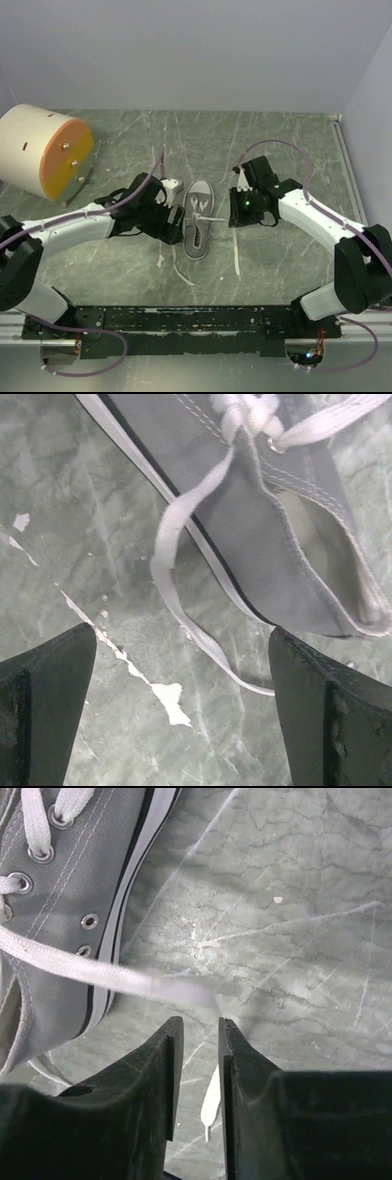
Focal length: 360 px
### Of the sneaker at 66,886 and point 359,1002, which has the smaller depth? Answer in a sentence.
Of the sneaker at 66,886 and point 359,1002, the shallower in depth is the sneaker at 66,886.

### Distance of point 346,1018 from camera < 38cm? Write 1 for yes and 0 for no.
1

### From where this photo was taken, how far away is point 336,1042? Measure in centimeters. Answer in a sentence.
The range from the camera to point 336,1042 is 19.8cm.

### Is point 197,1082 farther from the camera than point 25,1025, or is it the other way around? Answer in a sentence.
Between point 197,1082 and point 25,1025, the one lying at greater depth is point 197,1082.

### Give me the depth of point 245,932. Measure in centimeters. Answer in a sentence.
In camera coordinates, point 245,932 has a depth of 18.9cm.

